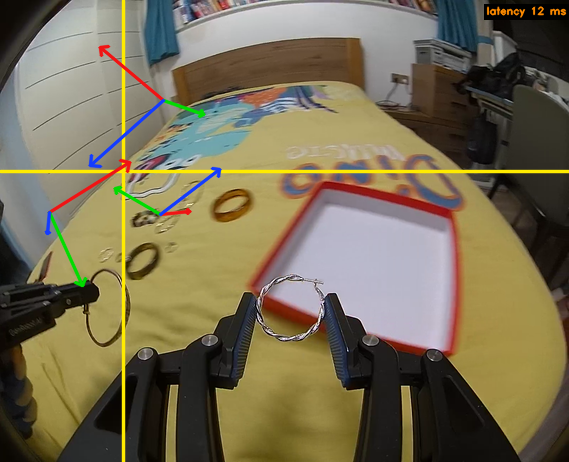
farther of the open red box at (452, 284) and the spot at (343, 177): the spot at (343, 177)
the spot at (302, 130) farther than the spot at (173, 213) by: 264 mm
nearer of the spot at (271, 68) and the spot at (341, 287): the spot at (341, 287)
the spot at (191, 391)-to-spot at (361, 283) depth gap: 190 mm
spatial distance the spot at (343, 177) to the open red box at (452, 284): 267 mm
